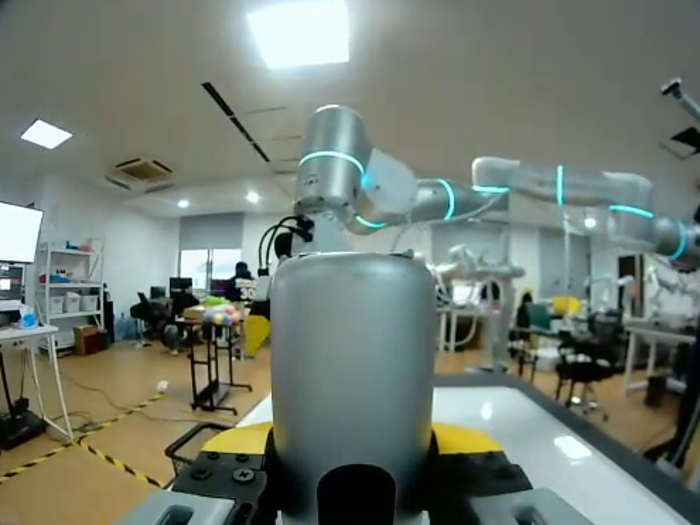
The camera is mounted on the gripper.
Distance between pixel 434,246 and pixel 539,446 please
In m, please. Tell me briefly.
Just about 4.34 m.
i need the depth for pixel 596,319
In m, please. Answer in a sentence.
I'd estimate 2.22 m.
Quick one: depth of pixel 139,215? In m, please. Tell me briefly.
4.42 m.
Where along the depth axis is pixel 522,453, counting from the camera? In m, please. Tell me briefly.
Looks like 0.33 m.
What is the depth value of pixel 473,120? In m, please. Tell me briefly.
2.50 m from the camera.
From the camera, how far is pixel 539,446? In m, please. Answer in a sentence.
It's roughly 0.34 m from the lens.
